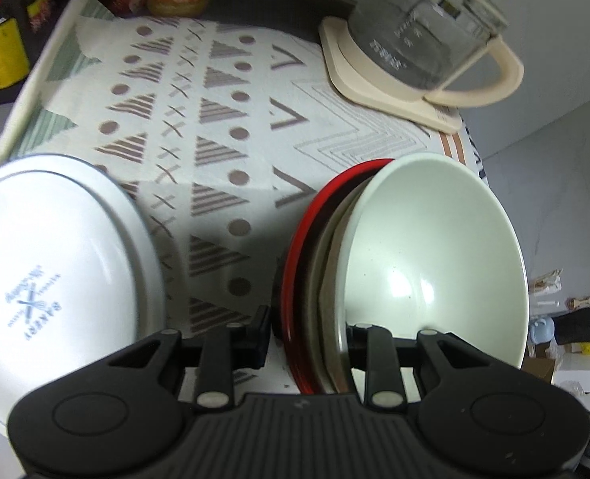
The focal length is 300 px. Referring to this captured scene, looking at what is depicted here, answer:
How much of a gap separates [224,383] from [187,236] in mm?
168

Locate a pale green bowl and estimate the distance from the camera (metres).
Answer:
(435, 263), 0.194 metres

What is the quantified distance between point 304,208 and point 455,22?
0.245 metres

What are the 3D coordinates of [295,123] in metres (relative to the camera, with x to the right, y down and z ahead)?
(0.000, -0.116, 0.281)

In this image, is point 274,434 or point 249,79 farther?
point 249,79

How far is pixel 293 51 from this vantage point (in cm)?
30.3

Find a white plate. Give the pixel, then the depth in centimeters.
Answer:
(59,278), 16.6 centimeters

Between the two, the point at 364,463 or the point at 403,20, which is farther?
the point at 403,20

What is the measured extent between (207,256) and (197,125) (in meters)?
0.119

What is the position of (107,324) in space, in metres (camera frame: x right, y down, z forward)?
(-0.132, 0.059, 0.172)

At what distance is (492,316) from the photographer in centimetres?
16.4

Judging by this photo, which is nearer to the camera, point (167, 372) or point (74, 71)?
point (167, 372)

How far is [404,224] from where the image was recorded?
185mm

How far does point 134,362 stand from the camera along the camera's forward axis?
7.8 cm

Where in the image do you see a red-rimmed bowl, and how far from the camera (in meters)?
(303,255), 0.134 meters

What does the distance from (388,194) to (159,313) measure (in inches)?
6.04

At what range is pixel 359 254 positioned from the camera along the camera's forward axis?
18.5 cm

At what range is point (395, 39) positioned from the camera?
9.61 inches

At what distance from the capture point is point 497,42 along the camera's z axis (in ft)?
0.700

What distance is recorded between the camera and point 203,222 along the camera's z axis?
22.4cm
